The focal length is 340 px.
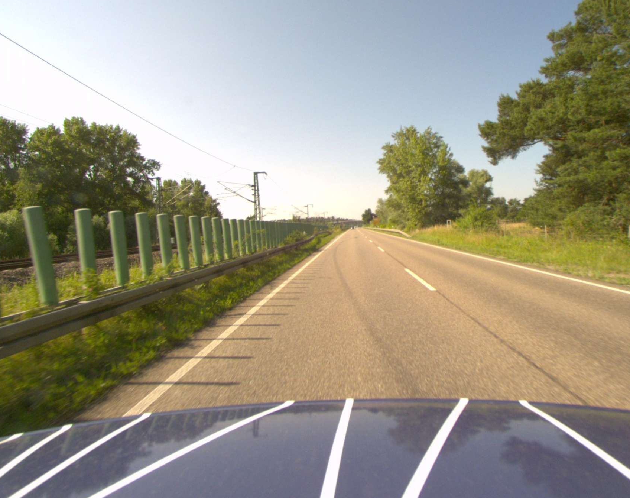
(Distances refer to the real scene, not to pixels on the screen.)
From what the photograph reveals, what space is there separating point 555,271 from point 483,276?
85.8 inches

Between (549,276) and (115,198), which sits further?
(115,198)

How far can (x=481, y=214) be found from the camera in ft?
84.4

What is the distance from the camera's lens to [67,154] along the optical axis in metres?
58.7

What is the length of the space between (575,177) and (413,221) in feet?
161

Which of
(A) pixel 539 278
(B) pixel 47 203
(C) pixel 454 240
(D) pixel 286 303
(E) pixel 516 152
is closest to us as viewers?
(D) pixel 286 303

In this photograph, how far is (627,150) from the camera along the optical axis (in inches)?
463

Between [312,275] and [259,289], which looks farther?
[312,275]

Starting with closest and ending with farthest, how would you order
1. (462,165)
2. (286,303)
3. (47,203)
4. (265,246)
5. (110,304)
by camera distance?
1. (110,304)
2. (286,303)
3. (265,246)
4. (47,203)
5. (462,165)

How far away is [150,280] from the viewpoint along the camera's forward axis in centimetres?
637

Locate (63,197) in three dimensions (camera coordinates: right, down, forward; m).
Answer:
(-47.63, -10.14, 70.08)

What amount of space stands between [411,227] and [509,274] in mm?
43756

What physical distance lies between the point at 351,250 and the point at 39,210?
50.4m

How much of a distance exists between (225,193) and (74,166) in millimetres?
29986

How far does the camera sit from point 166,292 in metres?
6.35

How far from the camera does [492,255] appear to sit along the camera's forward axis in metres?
15.6

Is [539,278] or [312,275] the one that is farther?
[312,275]

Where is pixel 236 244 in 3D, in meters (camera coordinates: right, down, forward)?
(-2.41, -0.17, 11.01)

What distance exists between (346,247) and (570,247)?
1521 cm

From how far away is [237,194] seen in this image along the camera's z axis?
46.8 m

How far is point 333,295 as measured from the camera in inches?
324

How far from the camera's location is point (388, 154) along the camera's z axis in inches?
2606

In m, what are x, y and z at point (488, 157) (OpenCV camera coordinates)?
(12.62, -6.58, 22.91)
